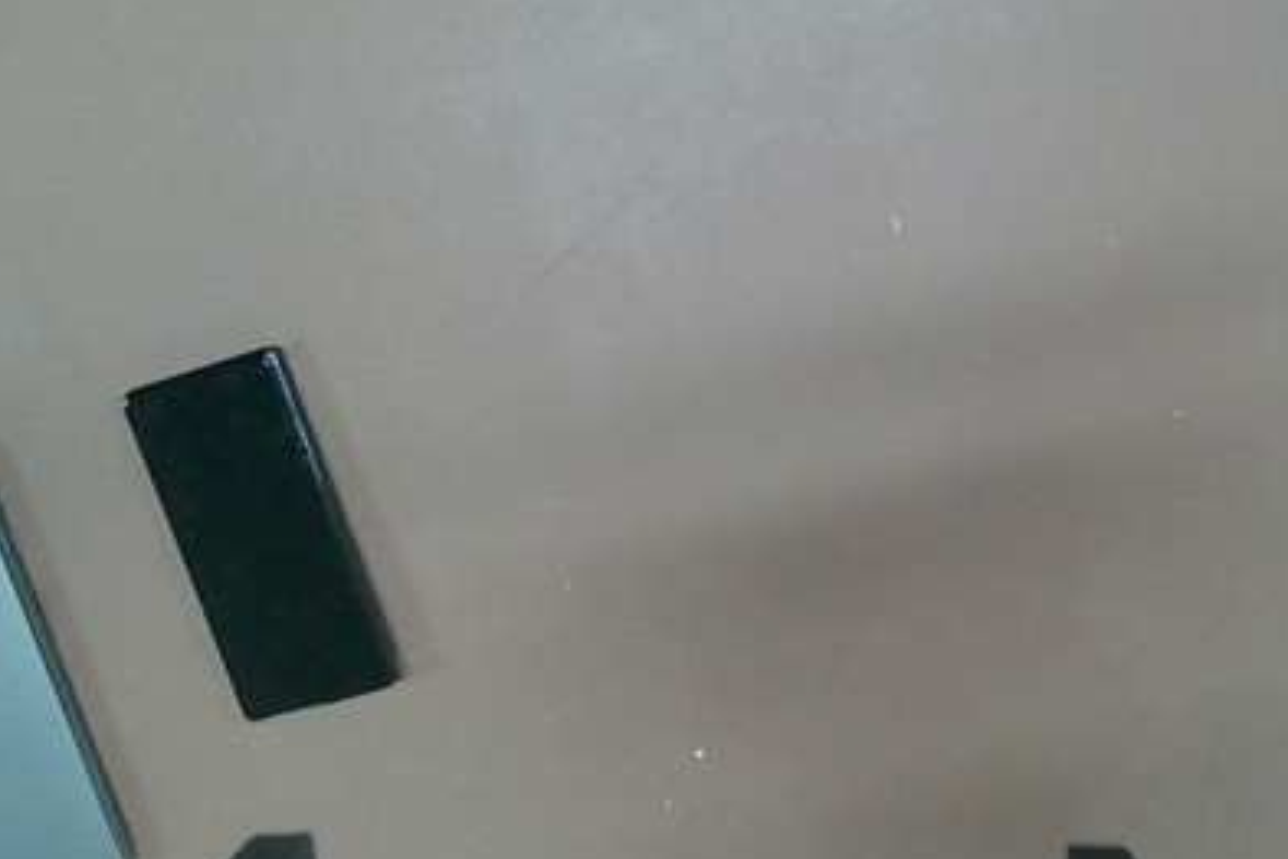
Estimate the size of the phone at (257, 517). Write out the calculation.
Actual span ≈ 15.9 cm
Opposite edges: (199, 368), (330, 704)
Span in the image = √((330 − 199)² + (704 − 368)²) = 361 px
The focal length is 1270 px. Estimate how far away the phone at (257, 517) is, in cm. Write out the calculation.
Distance from the camera = focal length × actual span / span in the image = 1270 × 15.9 / 361 = 55.9 cm
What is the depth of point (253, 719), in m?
0.57
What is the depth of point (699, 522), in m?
0.55
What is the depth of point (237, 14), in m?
0.52
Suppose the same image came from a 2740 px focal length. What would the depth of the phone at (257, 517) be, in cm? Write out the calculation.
Distance from the camera = focal length × actual span / span in the image = 2740 × 15.9 / 361 = 120.7 cm
